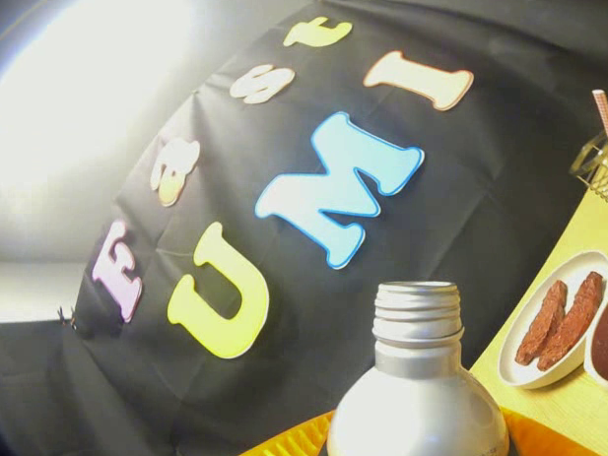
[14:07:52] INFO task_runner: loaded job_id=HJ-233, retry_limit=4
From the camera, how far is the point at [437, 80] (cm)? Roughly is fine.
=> 68 centimetres
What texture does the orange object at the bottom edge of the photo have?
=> Ridged
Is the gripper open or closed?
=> I can't tell, because no gripper fingers are plainly visible in the photo.
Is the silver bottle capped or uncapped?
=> Uncapped
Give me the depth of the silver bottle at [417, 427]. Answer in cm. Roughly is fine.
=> 7 centimetres
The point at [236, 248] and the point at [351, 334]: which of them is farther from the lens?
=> The point at [236, 248]
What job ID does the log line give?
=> HJ-233
